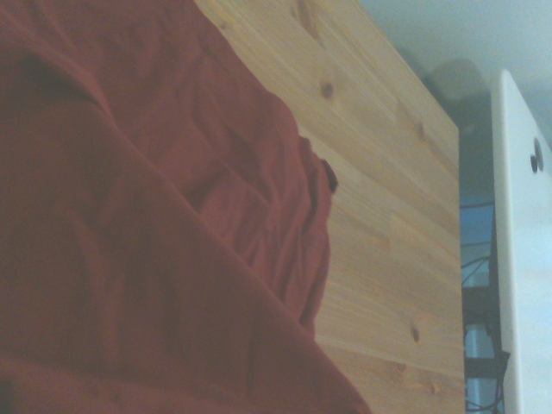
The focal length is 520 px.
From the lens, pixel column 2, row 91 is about 9 inches away.
